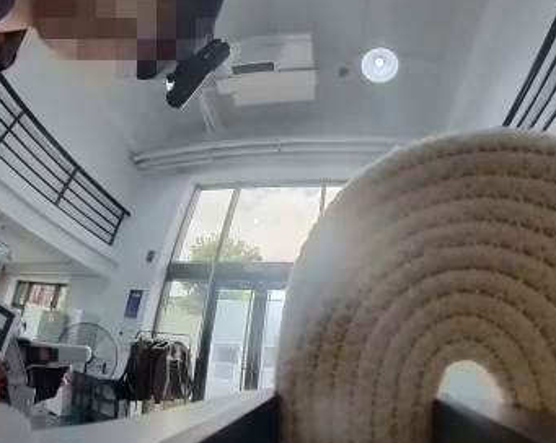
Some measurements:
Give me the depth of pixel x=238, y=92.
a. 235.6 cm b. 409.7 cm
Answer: b
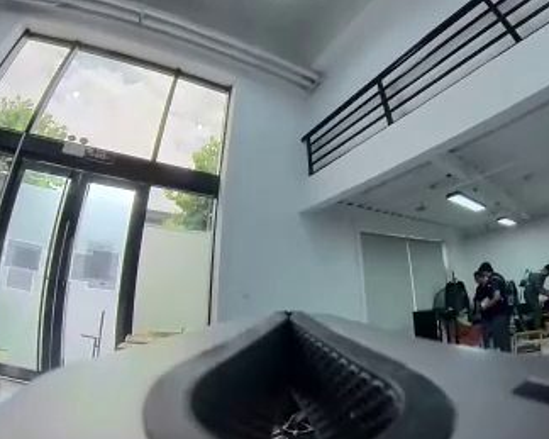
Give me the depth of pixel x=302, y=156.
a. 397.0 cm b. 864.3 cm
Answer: a
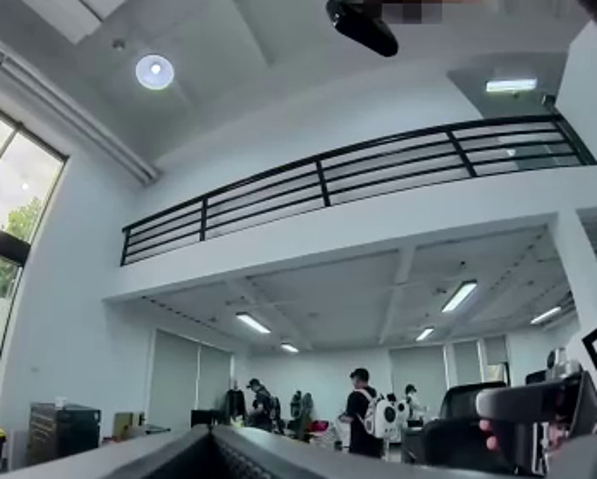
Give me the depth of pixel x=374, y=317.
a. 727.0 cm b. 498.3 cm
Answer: b
